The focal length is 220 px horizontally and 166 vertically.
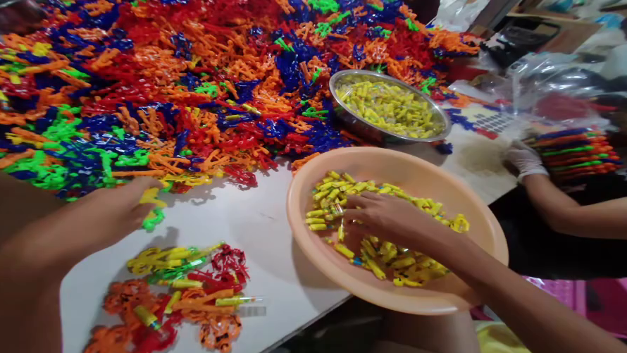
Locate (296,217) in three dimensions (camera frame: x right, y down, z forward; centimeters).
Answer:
(-2.6, 8.1, 33.8)

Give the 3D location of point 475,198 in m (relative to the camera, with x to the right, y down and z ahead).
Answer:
(0.304, 0.053, 0.442)

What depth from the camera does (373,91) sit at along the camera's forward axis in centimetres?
66.9

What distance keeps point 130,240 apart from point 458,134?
1.002 metres

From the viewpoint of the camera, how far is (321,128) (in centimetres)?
58.3

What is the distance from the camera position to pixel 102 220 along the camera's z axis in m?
0.221

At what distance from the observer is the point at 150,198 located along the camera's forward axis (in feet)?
1.038

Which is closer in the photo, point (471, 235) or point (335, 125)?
point (471, 235)

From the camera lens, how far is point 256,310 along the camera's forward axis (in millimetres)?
337

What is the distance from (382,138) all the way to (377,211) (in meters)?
0.356

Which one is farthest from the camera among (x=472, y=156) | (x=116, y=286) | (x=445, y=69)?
(x=445, y=69)

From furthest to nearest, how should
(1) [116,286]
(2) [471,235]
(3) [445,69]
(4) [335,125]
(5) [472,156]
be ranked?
(3) [445,69], (5) [472,156], (4) [335,125], (2) [471,235], (1) [116,286]

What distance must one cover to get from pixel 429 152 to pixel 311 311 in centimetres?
61.1

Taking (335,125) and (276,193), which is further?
(335,125)

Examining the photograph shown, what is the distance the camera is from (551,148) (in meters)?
0.630

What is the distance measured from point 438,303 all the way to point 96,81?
82.8 centimetres

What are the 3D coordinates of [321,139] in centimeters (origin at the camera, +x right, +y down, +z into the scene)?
(2.0, -12.2, 54.5)

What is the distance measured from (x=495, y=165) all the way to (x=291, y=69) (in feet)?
2.449

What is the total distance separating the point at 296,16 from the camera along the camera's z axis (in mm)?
659

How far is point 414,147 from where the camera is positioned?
68.6cm

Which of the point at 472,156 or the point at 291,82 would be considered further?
the point at 472,156

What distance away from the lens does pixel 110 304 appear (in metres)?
0.311

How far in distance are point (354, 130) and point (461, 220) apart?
363 millimetres
